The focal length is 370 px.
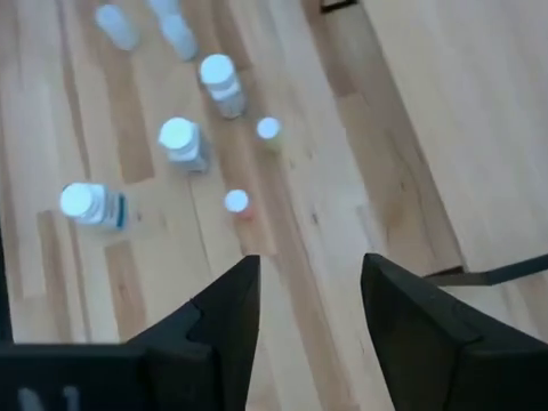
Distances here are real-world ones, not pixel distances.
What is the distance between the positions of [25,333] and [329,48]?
568 millimetres

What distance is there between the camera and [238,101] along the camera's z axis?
0.478 m

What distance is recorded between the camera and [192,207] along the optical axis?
19.59 inches

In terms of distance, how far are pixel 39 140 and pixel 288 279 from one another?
41.7 centimetres

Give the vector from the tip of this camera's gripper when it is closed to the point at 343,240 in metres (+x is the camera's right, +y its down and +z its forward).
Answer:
(0.077, 0.025, 0.360)

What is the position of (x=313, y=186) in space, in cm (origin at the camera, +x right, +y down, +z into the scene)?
(5.2, -2.5, 48.9)

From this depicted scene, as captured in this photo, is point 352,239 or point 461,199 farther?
point 352,239

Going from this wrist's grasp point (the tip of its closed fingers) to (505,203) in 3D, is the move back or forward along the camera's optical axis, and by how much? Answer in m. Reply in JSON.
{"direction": "forward", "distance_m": 0.210}

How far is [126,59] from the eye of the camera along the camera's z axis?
563 mm

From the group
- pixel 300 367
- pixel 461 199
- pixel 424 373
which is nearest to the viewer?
pixel 424 373

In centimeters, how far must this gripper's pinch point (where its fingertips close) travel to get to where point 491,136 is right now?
30.5

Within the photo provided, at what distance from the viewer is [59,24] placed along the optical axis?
23.26 inches

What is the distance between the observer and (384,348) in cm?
8.7

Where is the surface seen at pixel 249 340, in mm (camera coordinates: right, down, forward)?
(-6, 31, 86)

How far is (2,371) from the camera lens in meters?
0.035

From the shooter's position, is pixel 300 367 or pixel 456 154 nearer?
pixel 456 154

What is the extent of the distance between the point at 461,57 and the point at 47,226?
54.7 centimetres

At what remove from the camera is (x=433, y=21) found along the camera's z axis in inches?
14.49

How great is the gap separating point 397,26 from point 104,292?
467 millimetres

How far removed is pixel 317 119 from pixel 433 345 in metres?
0.470

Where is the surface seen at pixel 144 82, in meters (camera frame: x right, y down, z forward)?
(-0.192, -0.182, 0.550)

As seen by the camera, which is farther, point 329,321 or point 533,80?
point 329,321

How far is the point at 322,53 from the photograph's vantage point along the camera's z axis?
0.534 meters

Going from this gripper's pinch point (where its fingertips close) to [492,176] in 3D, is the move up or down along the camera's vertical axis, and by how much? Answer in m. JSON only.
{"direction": "up", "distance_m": 0.046}

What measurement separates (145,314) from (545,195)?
45.2 cm

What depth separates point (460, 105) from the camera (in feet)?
1.130

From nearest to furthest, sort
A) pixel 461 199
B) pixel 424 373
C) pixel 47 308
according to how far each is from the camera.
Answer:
pixel 424 373 < pixel 461 199 < pixel 47 308
